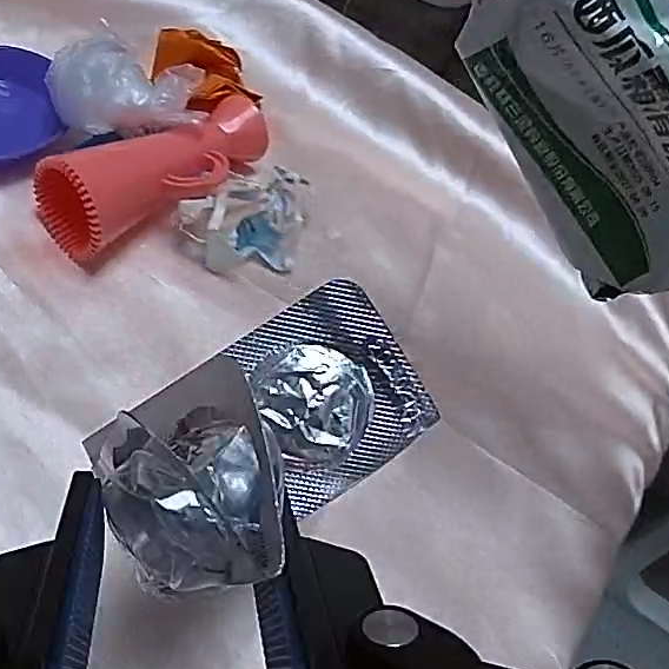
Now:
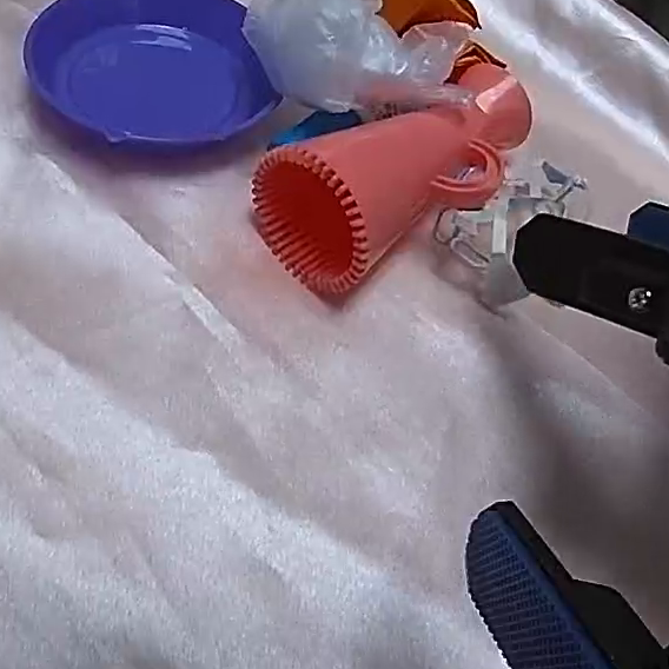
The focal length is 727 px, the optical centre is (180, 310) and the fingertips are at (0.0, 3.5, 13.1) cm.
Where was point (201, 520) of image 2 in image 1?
out of view
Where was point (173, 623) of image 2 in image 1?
out of view
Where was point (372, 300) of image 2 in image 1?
[120, 269]
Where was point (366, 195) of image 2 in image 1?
[103, 191]
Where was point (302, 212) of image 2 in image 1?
[61, 205]
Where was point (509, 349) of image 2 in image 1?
[226, 302]
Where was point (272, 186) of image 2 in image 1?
[44, 188]
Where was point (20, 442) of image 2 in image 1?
out of view
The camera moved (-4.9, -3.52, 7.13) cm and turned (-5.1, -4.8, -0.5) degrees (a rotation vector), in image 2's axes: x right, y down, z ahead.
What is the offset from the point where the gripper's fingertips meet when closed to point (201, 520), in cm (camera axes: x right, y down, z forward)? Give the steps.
Same point in image 1: out of view, so can't triangulate
Depth ≈ 15.3 cm
Right of the camera ≈ 0.5 cm
Down from the camera ≈ 4.6 cm
Offset = (right, down, depth) - fingertips = (0.5, 4.6, 15.3) - (0.0, 3.5, 13.1) = (0.5, 1.1, 2.2) cm
Would closing now pinch that exact spot? no
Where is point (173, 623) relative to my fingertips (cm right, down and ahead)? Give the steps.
Same point in image 1: out of view, so can't triangulate
Depth ≈ 14.1 cm
Right of the camera ≈ -0.1 cm
Down from the camera ≈ 6.5 cm
Offset = (right, down, depth) - fingertips = (-0.1, 6.5, 14.1) - (0.0, 3.5, 13.1) = (-0.1, 3.0, 1.0) cm
Would closing now pinch that exact spot? no
